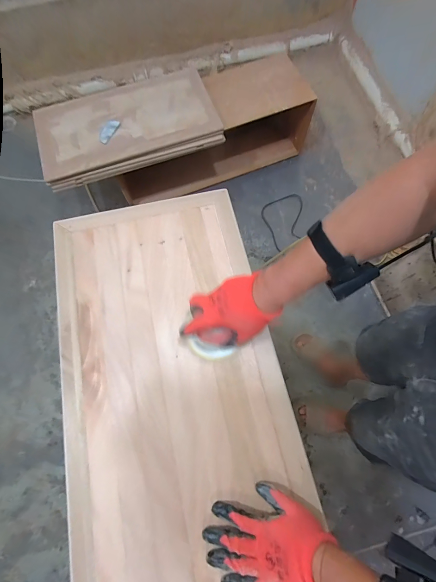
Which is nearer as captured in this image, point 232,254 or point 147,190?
point 232,254

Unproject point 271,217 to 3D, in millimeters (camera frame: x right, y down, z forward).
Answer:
(285, -392, 1431)

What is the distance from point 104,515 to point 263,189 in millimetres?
1448

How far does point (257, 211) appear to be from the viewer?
1.446 m

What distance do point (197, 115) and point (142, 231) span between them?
800mm

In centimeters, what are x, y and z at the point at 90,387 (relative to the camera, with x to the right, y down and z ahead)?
(-22.9, 17.4, 48.4)

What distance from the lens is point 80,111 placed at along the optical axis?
1.175m

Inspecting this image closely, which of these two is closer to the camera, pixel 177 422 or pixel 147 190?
pixel 177 422

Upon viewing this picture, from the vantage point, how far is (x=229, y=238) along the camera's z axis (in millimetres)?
581

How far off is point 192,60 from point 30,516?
2559 mm

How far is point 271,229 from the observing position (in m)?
1.418

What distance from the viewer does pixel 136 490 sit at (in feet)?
1.423

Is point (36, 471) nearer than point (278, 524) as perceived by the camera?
No

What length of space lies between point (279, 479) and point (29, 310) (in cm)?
136.5

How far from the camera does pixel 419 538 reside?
3.305 feet

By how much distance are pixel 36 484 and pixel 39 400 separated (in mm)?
331

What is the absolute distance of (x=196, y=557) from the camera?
407 mm

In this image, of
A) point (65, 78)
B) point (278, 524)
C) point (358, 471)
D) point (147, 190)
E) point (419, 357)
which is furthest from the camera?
point (65, 78)

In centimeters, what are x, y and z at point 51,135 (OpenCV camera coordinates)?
(-68.6, -64.0, 110.5)

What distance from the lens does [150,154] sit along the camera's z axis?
3.647 feet

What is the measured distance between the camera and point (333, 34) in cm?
165.3

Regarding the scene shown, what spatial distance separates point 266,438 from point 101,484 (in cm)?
28.4

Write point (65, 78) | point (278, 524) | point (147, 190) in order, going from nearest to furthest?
1. point (278, 524)
2. point (147, 190)
3. point (65, 78)
